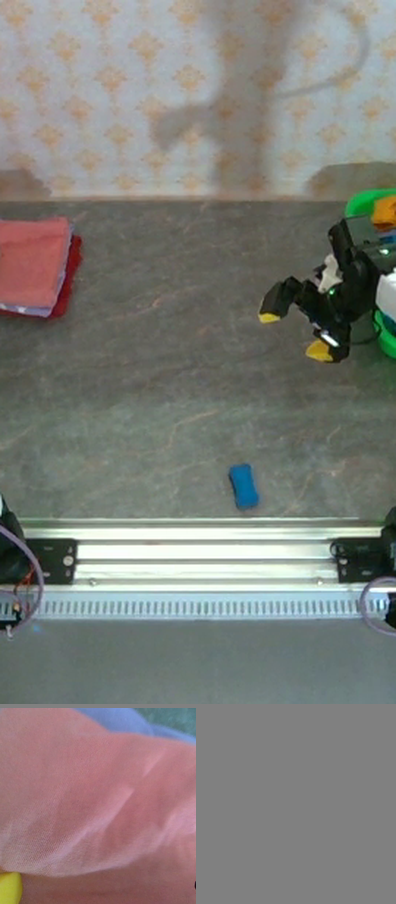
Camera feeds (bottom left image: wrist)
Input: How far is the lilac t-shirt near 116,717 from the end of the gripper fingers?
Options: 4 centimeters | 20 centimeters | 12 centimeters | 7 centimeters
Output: 12 centimeters
